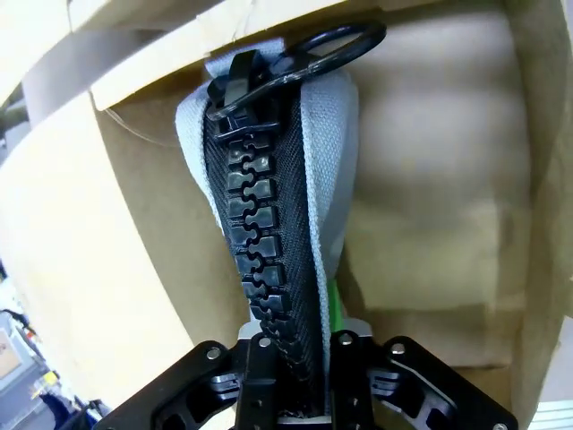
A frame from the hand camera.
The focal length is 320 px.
[request] Depth-wise, the grey pouch @ 269,225 or the box @ 439,225: which comes first?
A. the grey pouch B. the box
[reply] A.
[request] Out of the surface at 559,327 and the surface at 69,328, which is closer in?
A. the surface at 69,328 B. the surface at 559,327
[reply] B.
[request] Compute the depth of the surface at 193,38 in camera coordinates.
A. 9.7 cm B. 20.6 cm
[reply] A.
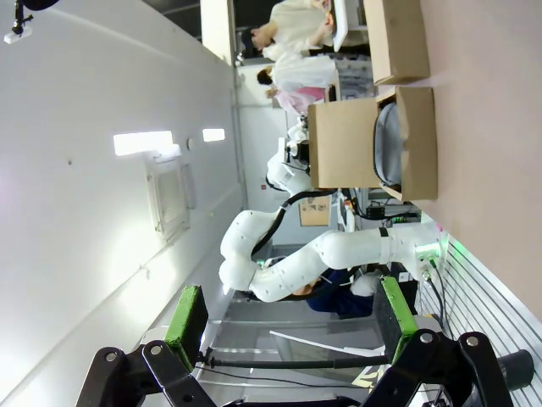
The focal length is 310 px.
[request] Depth-wise, the box @ 376,144 or the surface at 58,86: which comes first?
A. the box @ 376,144 B. the surface at 58,86
[reply] A.
[request] Out of the surface at 316,214 and the surface at 459,123, which is closer in?
A. the surface at 459,123 B. the surface at 316,214
[reply] A.
[request] Compute the depth of the surface at 167,316 in camera coordinates.
A. 283.0 cm B. 580.4 cm C. 67.3 cm D. 138.0 cm
[reply] A.
